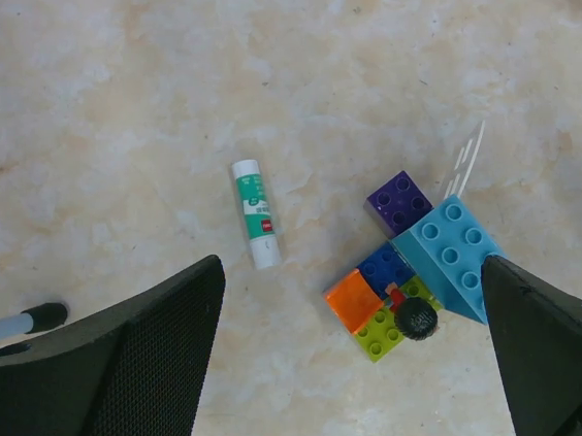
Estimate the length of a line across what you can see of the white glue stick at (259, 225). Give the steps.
Real span ≈ 8.1 cm
Endpoints: (243, 160), (269, 266)
Span in the image = sqrt((269 - 243)^2 + (266 - 160)^2) = 109 px
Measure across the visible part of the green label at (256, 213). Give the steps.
Real span ≈ 4.5 cm
Endpoints: (248, 176), (261, 235)
Span in the image = sqrt((261 - 248)^2 + (235 - 176)^2) = 60 px
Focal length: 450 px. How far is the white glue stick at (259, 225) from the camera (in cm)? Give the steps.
Distance = focal length * real span / span in the image = 450 * 8.1 / 109 = 33.4 cm
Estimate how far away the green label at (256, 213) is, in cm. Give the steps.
Distance = focal length * real span / span in the image = 450 * 4.5 / 60 = 33.8 cm
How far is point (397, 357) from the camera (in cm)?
33.5
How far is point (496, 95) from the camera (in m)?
0.370
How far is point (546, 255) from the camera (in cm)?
35.1
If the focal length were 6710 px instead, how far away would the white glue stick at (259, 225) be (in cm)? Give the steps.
Distance = focal length * real span / span in the image = 6710 * 8.1 / 109 = 498.6 cm
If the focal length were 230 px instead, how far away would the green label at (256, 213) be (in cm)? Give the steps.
Distance = focal length * real span / span in the image = 230 * 4.5 / 60 = 17.2 cm
